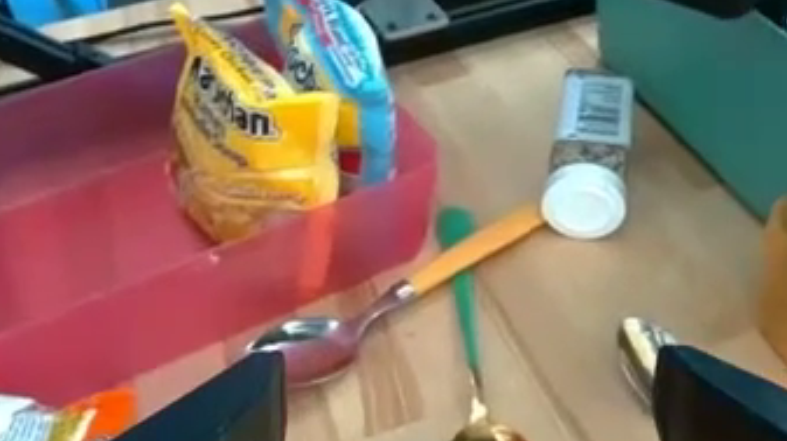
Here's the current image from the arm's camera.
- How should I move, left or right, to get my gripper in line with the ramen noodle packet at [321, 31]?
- left
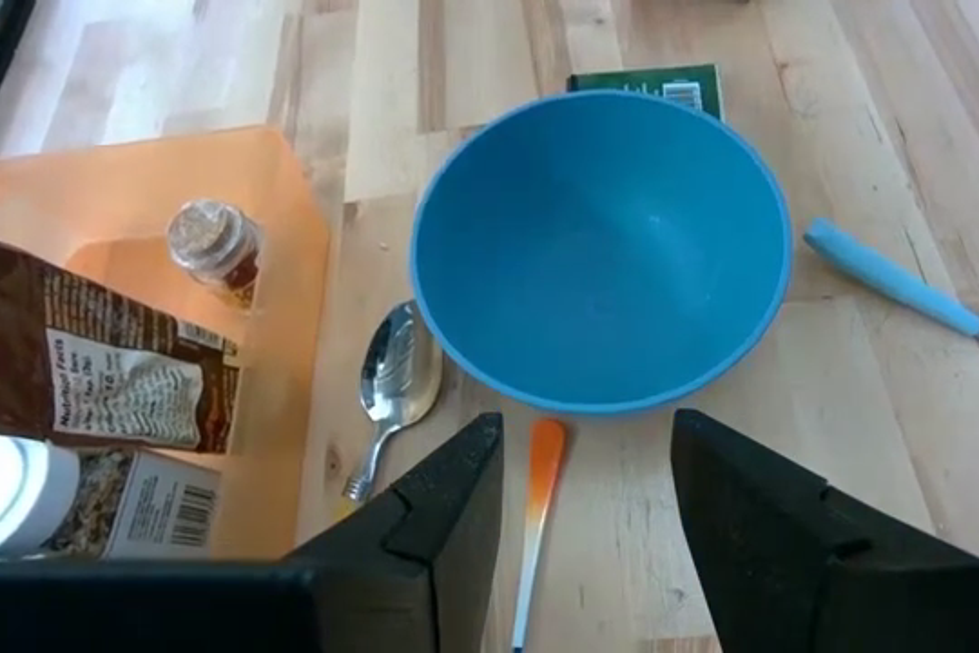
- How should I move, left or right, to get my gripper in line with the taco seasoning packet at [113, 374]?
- left
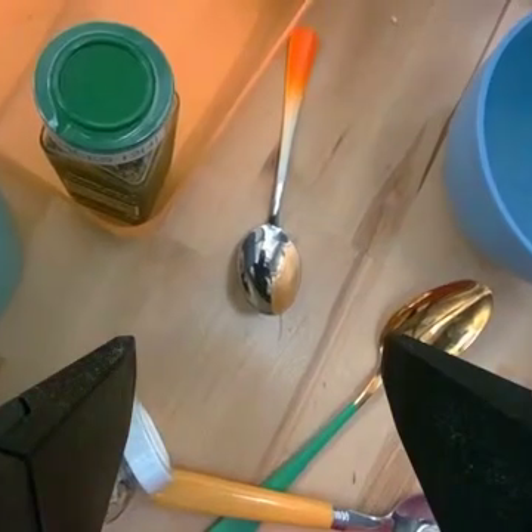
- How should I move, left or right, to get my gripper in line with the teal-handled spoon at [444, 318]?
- right
